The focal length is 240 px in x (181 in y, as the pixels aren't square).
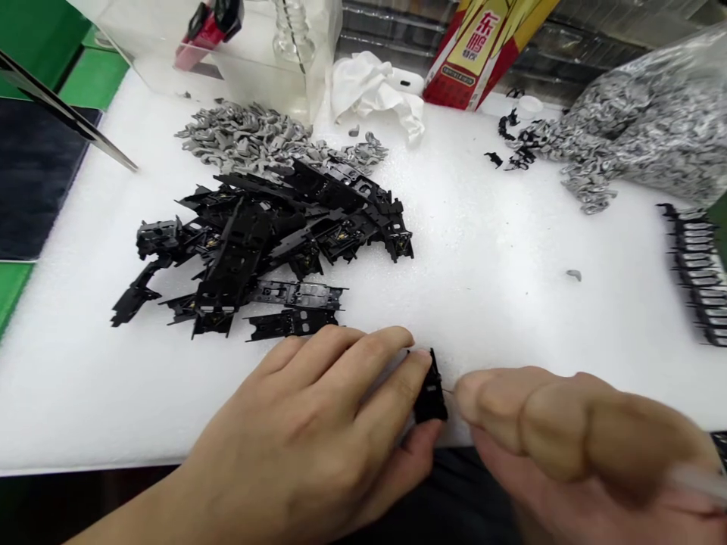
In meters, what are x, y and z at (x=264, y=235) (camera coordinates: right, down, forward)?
(-0.056, -0.028, 0.138)

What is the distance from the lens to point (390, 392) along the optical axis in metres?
0.12

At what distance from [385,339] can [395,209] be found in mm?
118

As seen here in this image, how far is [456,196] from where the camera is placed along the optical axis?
215 millimetres

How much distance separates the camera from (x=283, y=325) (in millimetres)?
153

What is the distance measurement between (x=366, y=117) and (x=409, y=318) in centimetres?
23.9

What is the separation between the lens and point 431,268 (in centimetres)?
19.2

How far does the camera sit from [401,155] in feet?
0.72

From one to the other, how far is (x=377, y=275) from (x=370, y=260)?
17 millimetres

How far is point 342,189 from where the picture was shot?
0.528 ft

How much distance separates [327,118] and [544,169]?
0.22 metres

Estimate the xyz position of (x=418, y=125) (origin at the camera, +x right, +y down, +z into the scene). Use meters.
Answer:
(0.048, -0.170, 0.209)

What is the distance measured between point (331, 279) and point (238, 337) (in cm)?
7.9

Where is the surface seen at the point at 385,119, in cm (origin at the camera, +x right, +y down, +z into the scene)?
(2.0, -18.8, 22.3)

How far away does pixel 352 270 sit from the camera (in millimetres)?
182

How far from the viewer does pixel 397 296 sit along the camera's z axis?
182mm

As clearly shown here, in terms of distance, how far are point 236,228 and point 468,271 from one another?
0.561ft

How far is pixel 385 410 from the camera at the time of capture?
0.373 ft
